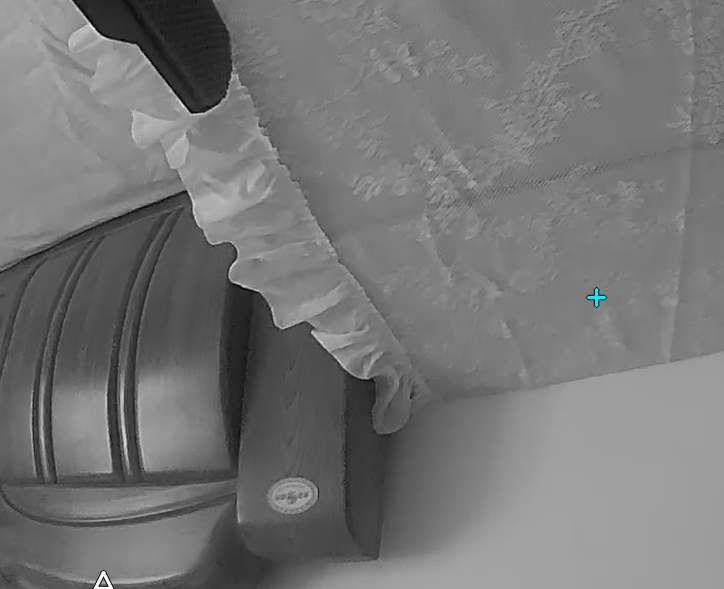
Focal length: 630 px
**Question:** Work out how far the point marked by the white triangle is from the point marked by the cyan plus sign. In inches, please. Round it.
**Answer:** 26 in

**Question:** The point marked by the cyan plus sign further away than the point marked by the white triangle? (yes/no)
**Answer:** No

